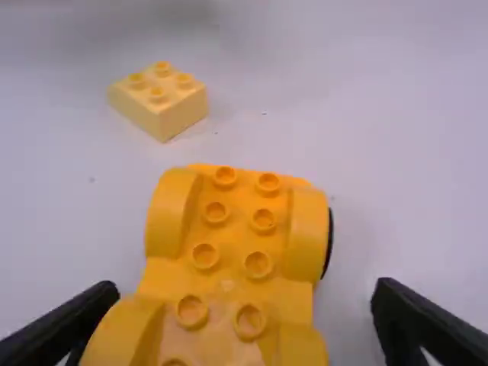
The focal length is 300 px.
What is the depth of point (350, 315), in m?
0.106
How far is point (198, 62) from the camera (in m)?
0.210
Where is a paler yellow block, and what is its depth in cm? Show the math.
Location: (162, 98)
Endpoints: (130, 75), (195, 122)
Size in pixels = sqrt((195 - 130)^2 + (122 - 75)^2) = 80 px
Real size ≈ 4.1 cm
Distance = focal length * real size / size in pixels = 300 * 4.1 / 80 = 15.4 cm
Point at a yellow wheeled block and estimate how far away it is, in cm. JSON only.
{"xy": [236, 238], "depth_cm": 9.6}
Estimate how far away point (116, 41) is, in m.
0.226
